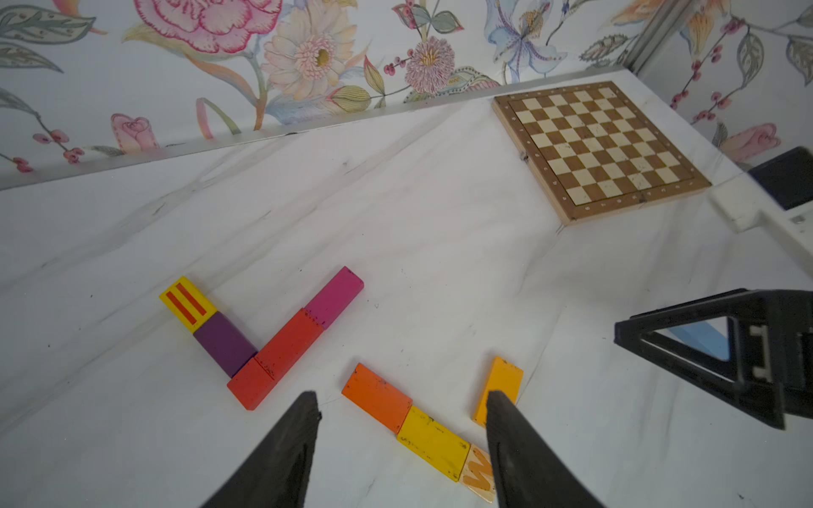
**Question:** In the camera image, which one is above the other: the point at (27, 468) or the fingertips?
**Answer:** the fingertips

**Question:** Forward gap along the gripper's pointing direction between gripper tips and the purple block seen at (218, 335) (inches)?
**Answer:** 5.8 inches

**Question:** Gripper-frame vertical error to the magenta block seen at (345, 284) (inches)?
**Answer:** 3.3 inches down

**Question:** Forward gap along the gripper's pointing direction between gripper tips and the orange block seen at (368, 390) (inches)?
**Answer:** 4.5 inches

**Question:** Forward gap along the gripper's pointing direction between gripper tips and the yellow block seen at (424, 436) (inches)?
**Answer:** 3.4 inches

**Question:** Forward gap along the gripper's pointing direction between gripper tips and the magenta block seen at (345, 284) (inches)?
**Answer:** 7.6 inches

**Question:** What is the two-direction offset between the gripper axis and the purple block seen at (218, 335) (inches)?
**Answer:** 7.0 inches left, 4.2 inches down

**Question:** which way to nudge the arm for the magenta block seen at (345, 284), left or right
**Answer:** left

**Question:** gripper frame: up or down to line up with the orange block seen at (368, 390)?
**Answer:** down

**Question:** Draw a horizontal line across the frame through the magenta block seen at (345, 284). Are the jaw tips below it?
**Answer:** yes

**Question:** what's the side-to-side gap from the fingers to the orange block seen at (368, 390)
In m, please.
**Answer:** 0.031 metres left

